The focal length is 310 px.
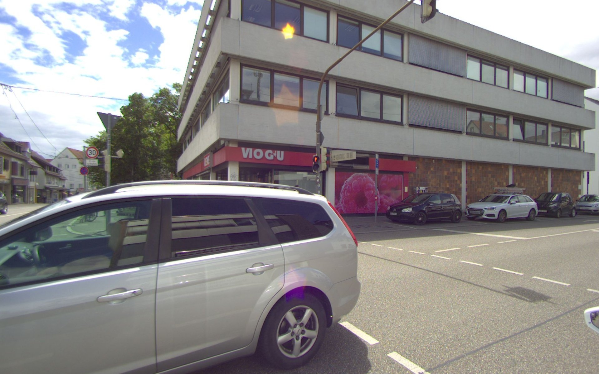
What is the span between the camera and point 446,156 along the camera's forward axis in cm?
2037

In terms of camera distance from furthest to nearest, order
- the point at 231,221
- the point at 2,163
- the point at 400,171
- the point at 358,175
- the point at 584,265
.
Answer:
the point at 2,163
the point at 400,171
the point at 358,175
the point at 584,265
the point at 231,221

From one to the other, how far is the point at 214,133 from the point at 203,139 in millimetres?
3397

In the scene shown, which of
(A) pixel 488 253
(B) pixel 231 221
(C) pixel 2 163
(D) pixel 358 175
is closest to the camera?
(B) pixel 231 221

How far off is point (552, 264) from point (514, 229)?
6478 mm

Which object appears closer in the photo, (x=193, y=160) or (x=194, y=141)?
(x=194, y=141)

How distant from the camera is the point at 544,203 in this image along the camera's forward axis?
63.4ft

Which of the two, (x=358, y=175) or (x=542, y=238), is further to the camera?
(x=358, y=175)

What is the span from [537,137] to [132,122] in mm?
43403

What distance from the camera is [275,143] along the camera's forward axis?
49.5ft

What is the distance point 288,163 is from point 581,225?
43.5 feet

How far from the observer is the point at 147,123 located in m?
40.6

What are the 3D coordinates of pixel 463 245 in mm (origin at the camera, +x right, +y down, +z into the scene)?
(4276, 1428, 8138)

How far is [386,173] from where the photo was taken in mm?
18250

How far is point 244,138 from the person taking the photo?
14128 millimetres

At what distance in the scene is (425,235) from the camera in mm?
10108

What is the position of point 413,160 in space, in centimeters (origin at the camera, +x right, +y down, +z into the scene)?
(684, -168, 1883)

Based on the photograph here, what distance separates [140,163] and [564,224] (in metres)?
48.8

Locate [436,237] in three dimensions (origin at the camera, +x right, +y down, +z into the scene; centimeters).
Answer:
(421, 145, 961)

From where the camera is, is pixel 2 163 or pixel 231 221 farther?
pixel 2 163

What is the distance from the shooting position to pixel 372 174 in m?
17.8

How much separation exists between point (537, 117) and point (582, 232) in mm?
17963

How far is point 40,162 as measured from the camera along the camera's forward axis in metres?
67.7
